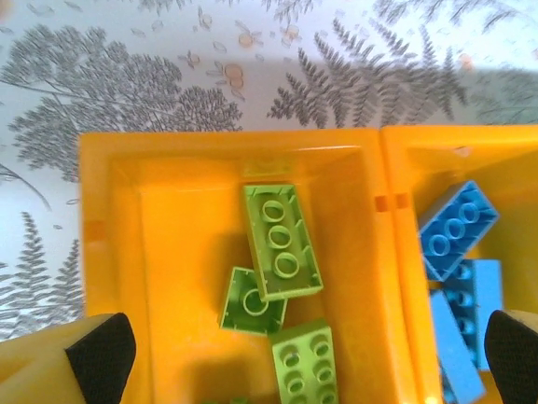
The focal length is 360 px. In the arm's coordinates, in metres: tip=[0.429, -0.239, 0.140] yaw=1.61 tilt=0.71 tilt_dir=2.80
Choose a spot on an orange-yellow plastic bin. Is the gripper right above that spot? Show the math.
Orange-yellow plastic bin: at (108, 232)
Spot straight below the gripper: (247, 300)
Offset right in the image: about -0.058 m
Offset up in the image: about 0.028 m
Image right, in the arm's axes = (cos(yaw), sin(yaw)) = (cos(1.61), sin(1.61)) = (-0.039, 0.999)
Image up, in the arm's axes = (-sin(yaw), cos(yaw)) = (-0.999, -0.039)
Move = offset right * image right + offset up * image up = -0.058 * (-0.039, 0.999) + 0.028 * (-0.999, -0.039) = (-0.026, -0.059) m
Target = tip + move = (0.429, -0.239) + (-0.026, -0.059) = (0.403, -0.298) m
Distance to move = sqrt((-0.026)^2 + (-0.059)^2) = 0.064 m
Lined up (within 0.02 m)? 0.064 >= 0.02, so no
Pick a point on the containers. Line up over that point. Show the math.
Containers: at (233, 142)
Spot straight below the gripper: (247, 300)
Offset right in the image: about -0.015 m
Offset up in the image: about 0.066 m
Image right, in the arm's axes = (cos(yaw), sin(yaw)) = (cos(1.61), sin(1.61)) = (-0.039, 0.999)
Image up, in the arm's axes = (-sin(yaw), cos(yaw)) = (-0.999, -0.039)
Move = offset right * image right + offset up * image up = -0.015 * (-0.039, 0.999) + 0.066 * (-0.999, -0.039) = (-0.065, -0.018) m
Target = tip + move = (0.429, -0.239) + (-0.065, -0.018) = (0.364, -0.257) m
Distance to move = sqrt((-0.065)^2 + (-0.018)^2) = 0.067 m
Already lined up (within 0.02 m)? 0.067 >= 0.02, so no
